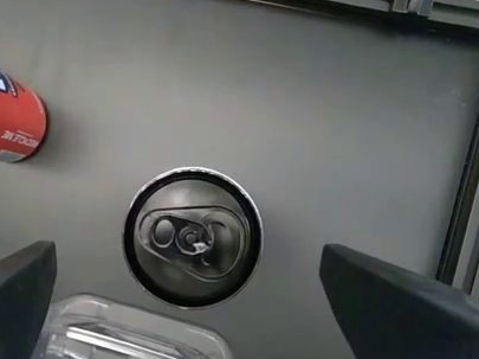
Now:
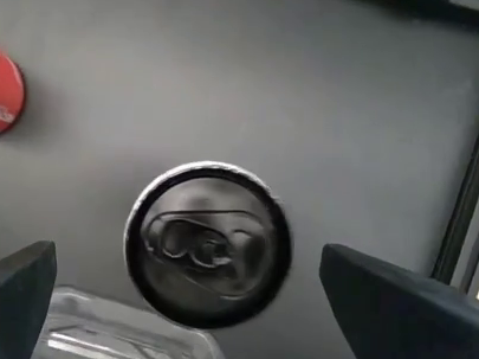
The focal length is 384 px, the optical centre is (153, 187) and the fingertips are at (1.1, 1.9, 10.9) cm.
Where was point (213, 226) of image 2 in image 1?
[194, 220]
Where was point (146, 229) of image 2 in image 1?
[139, 224]
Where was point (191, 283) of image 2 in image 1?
[177, 269]
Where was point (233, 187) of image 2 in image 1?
[210, 187]
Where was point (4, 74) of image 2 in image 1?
[28, 105]
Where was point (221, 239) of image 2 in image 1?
[201, 230]
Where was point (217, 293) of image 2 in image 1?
[199, 276]
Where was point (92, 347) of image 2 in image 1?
[106, 339]
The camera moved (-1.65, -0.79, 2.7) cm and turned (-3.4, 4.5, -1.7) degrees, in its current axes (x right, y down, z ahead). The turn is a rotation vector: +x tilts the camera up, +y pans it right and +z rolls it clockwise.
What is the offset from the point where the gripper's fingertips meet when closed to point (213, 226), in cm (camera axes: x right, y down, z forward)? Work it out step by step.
In image 1: (194, 220)
Lens distortion: small
Corrected for the turn = (194, 220) rotated by (3.4, -4.5, 1.7) degrees = (163, 198)
Parallax in x = 163 − 213 = -50 px
Pixels from centre = 163 − 153 = 10 px
Depth = (focal length × move right − pixels from centre × move ahead) ÷ parallax = (384 × (-1.65) − 10 × 2.7) ÷ (-50) = (-633.6 − 27) ÷ (-50) = -660.6 ÷ (-50) = 13.2 cm
Right of the camera = (x − centre x) × depth ÷ focal length = (213 − 153) × 13.2 ÷ 384 = 2.1 cm
Down from the camera = (y − centre y) × depth ÷ focal length = (226 − 187) × 13.2 ÷ 384 = 1.3 cm
Offset = (right, down, depth) − fingertips = (2.1, 1.3, 13.2) − (1.1, 1.9, 10.9) = (1.0, -0.6, 2.3) cm
Between the fingers? no
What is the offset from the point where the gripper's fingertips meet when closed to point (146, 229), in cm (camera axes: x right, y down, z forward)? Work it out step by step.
In image 1: (139, 224)
Lens distortion: small
Corrected for the turn = (139, 224) rotated by (3.4, -4.5, 1.7) degrees = (108, 200)
Parallax in x = 108 − 146 = -38 px
Pixels from centre = 108 − 153 = -45 px
Depth = (focal length × move right − pixels from centre × move ahead) ÷ parallax = (384 × (-1.65) − (-45) × 2.7) ÷ (-38) = (-633.6 − (-121.5)) ÷ (-38) = -512.1 ÷ (-38) = 13.5 cm
Right of the camera = (x − centre x) × depth ÷ focal length = (146 − 153) × 13.5 ÷ 384 = -0.2 cm
Down from the camera = (y − centre y) × depth ÷ focal length = (229 − 187) × 13.5 ÷ 384 = 1.5 cm
Offset = (right, down, depth) − fingertips = (-0.2, 1.5, 13.5) − (1.1, 1.9, 10.9) = (-1.3, -0.4, 2.6) cm
Between the fingers? no
